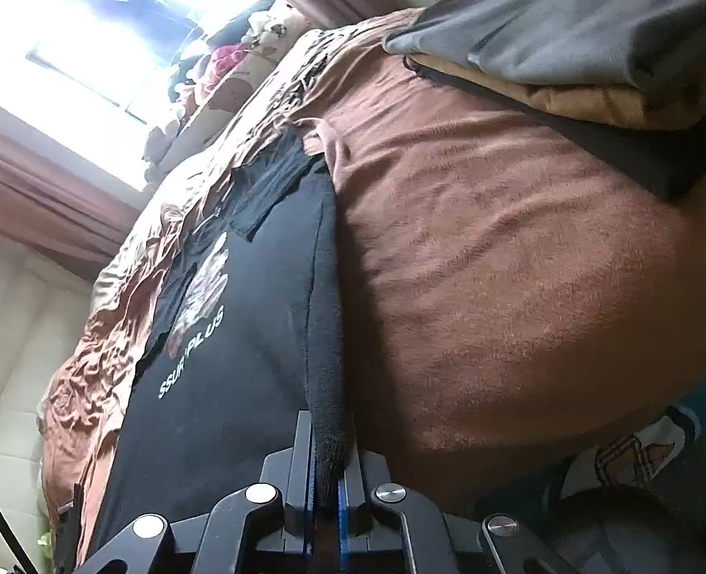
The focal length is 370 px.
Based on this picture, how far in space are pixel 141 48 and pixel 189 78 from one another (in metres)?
0.399

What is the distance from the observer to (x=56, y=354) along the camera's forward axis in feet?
4.507

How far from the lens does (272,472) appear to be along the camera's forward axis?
8.4cm

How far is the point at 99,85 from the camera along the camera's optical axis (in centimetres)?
196.1

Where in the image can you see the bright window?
(91, 5)

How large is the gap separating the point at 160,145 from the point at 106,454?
4.974 ft

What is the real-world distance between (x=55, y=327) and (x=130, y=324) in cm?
105.2

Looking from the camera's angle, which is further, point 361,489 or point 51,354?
point 51,354

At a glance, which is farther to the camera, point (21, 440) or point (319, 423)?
point (21, 440)

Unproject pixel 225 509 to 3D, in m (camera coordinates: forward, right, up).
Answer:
(0.067, -0.027, -0.047)

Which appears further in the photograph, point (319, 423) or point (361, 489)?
point (319, 423)

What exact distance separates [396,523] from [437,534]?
0.010 metres

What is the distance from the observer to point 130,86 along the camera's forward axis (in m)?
2.062

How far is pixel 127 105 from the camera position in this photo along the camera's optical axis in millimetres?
2143

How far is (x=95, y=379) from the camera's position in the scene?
926 mm

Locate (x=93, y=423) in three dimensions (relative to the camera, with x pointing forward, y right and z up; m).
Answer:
(0.826, -0.727, -0.368)

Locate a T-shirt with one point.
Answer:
(233,343)

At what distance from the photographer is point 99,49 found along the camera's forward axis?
173.8 cm

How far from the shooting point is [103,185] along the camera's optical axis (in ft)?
5.357
